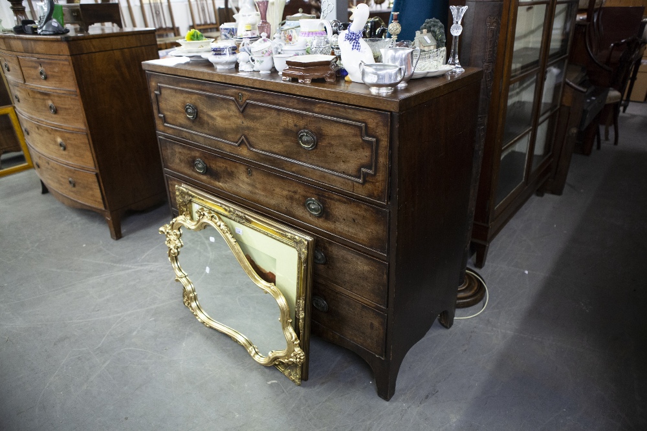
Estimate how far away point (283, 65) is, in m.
1.443
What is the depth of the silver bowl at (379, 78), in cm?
117.2
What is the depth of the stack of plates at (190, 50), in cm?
174.8
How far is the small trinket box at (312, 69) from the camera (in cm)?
132.7
